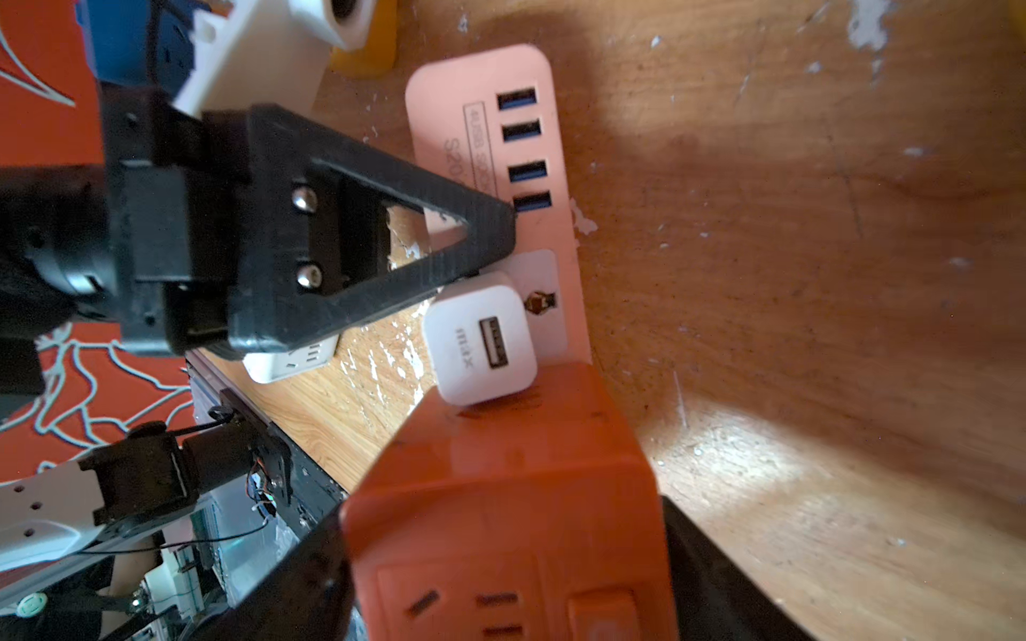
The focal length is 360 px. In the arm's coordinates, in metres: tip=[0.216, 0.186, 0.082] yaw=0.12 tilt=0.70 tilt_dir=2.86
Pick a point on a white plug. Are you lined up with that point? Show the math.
White plug: pixel (479, 337)
Where the gripper would land, going straight down: (504, 517)
Error right in the picture ≈ -0.013 m
Error up in the picture ≈ 0.043 m
Picture right, in the arm's axes = (cos(yaw), sin(yaw)) = (cos(0.12), sin(0.12)) = (0.993, 0.120)
Picture up, in the arm's axes = (-sin(yaw), cos(yaw)) = (-0.120, 0.993)
Move = error right × picture right + error up × picture up = -0.013 × (0.993, 0.120) + 0.043 × (-0.120, 0.993) = (-0.018, 0.041) m
Target = tip + move = (0.216, 0.186) + (-0.018, 0.041) = (0.198, 0.227) m
Length of the move = √((-0.018)² + 0.041²) = 0.045 m
Lined up (within 0.02 m)? 0.045 ≥ 0.02, so no
